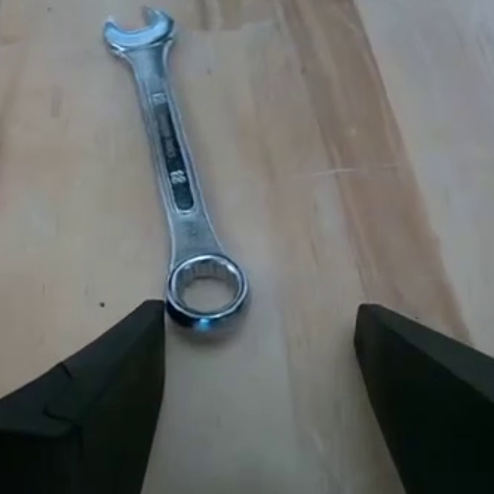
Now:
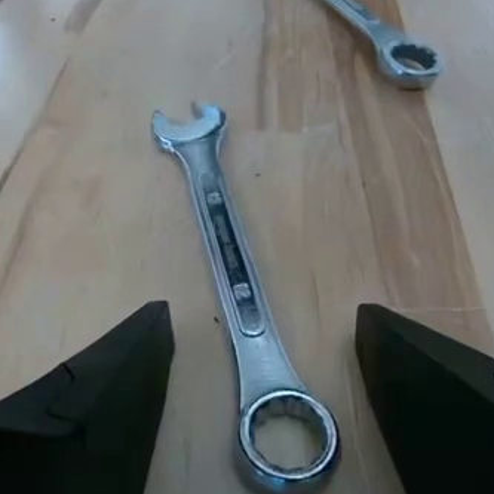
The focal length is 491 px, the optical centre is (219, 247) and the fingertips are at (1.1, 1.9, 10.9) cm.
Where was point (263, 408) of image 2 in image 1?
[190, 269]
